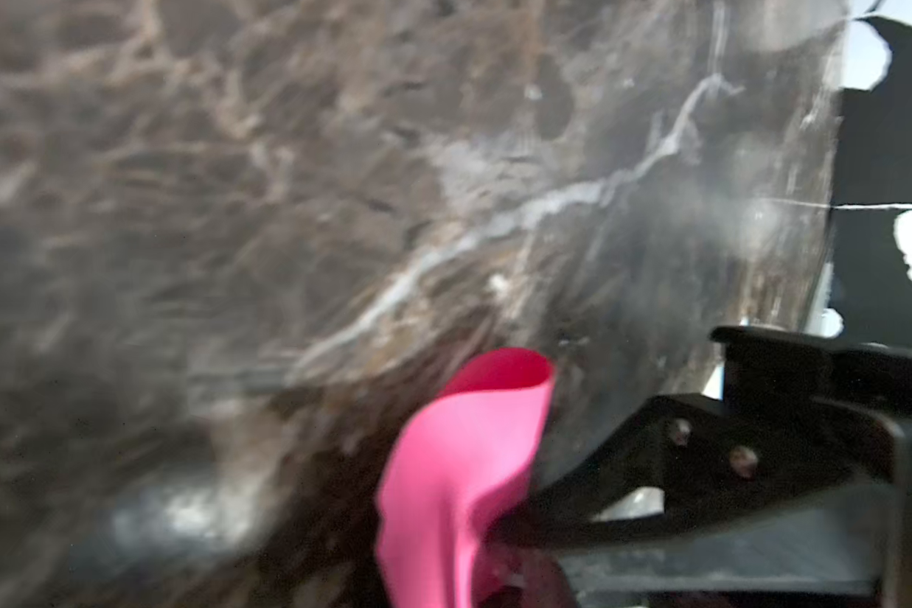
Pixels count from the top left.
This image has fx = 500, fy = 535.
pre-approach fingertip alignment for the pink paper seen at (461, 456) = left 0.4 cm / up 2.5 cm
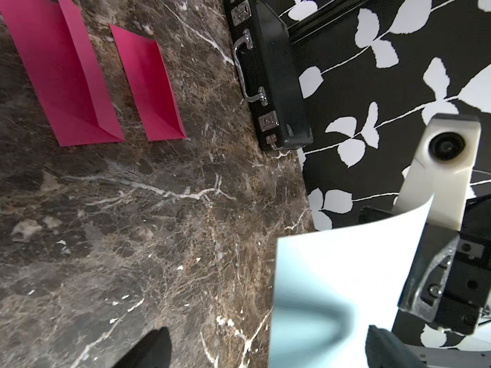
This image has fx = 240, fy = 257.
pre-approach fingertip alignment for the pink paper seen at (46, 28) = left 18.6 cm / up 12.2 cm
